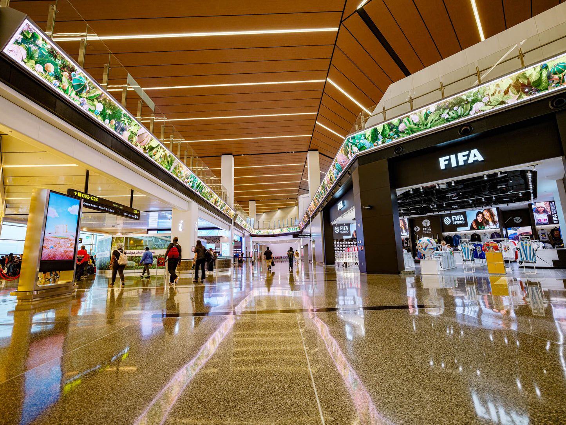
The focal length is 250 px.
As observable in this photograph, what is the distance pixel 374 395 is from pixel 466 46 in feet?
45.6

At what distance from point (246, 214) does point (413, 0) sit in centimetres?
2988

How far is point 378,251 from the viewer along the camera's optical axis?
10.2m

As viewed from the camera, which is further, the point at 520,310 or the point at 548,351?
the point at 520,310

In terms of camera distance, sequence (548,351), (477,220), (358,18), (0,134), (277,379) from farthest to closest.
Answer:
1. (477,220)
2. (358,18)
3. (0,134)
4. (548,351)
5. (277,379)

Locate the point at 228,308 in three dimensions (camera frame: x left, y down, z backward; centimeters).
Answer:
(90, 159, -420)

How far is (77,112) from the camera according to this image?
6.58 m

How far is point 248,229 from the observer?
3503cm

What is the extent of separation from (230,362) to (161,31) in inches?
445

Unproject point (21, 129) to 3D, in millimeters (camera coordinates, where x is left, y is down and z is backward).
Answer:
(5512, -1745, -5344)

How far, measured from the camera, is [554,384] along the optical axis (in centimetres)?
151

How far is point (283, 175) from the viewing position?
92.3ft

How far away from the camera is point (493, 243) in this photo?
344 inches

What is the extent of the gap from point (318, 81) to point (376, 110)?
12.1 ft

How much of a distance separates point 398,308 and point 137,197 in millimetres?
13760

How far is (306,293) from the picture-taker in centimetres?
556

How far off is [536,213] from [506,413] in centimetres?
1793

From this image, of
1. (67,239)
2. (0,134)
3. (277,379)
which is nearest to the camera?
(277,379)

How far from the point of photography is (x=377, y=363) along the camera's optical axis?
1896 millimetres

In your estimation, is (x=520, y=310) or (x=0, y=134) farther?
(x=0, y=134)

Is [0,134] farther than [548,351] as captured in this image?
Yes

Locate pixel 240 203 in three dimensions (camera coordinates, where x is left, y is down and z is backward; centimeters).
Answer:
(673, -140, -4038)

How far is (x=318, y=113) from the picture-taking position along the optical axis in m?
15.6
